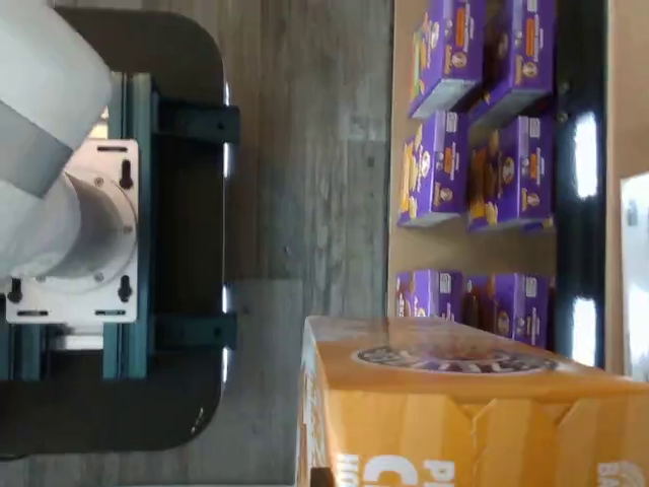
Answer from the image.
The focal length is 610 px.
Input: Less than 2000 millimetres from the camera: is that where the point at (x=358, y=275) is?
Output: Yes
Input: Estimate how far from the lens the point at (x=342, y=129) is. (in millimetres) Leave out the unit.
Output: 1080
Input: What's the distance to the point at (x=489, y=58) from the camera position? (in millimetres) Leave out the unit.
Output: 927
